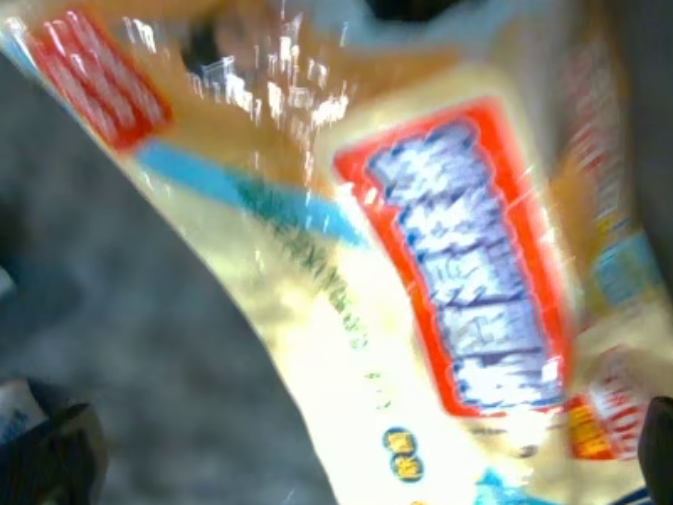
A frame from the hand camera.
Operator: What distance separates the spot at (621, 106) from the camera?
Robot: 16.0 centimetres
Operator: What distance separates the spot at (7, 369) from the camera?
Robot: 20.4 centimetres
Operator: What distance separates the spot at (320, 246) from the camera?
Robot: 17.3 centimetres
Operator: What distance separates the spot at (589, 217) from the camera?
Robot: 16.8 centimetres
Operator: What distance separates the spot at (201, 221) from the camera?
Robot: 17.8 centimetres
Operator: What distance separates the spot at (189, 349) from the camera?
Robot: 19.6 centimetres
